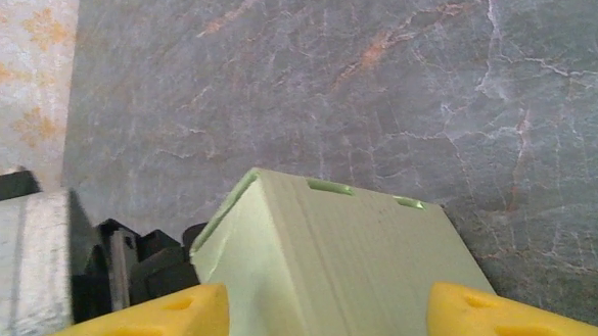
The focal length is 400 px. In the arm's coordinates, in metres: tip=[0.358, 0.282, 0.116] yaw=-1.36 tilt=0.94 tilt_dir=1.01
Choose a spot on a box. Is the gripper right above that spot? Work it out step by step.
Box: pixel (327, 266)
Spot straight below the gripper: (400, 283)
Offset right in the picture ~ -0.002 m
Offset up in the picture ~ 0.008 m
Picture right, in the arm's axes = (cos(yaw), sin(yaw)) = (cos(-1.36), sin(-1.36)) = (0.209, -0.978)
Picture up, in the arm's axes = (-sin(yaw), cos(yaw)) = (0.978, 0.209)
Move = offset right * picture right + offset up * picture up = -0.002 * (0.209, -0.978) + 0.008 * (0.978, 0.209) = (0.007, 0.004) m
Goal = tip + move = (0.358, 0.282) + (0.007, 0.004) = (0.365, 0.286) m
Length of the move = sqrt(0.007**2 + 0.004**2) = 0.008 m
Lined up (within 0.02 m)? 0.008 < 0.02, so yes
